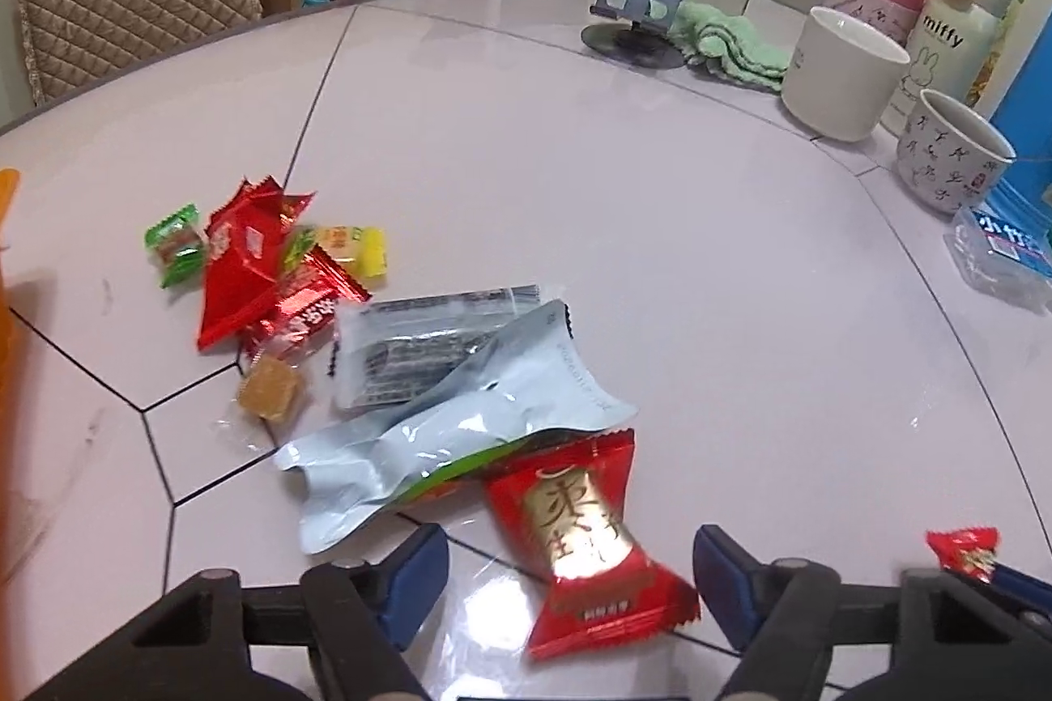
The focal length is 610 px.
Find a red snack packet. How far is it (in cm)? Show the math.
Location: (560, 503)
Endpoints: (566, 444), (617, 643)
Span in the image = √((617 − 566)² + (643 − 444)²) = 205 px
True span ≈ 6.3 cm
Distance from the camera = focal length × true span / span in the image = 610 × 6.3 / 205 = 18.7 cm
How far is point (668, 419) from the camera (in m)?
0.232
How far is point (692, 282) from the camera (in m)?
0.279
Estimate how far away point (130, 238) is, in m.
0.236
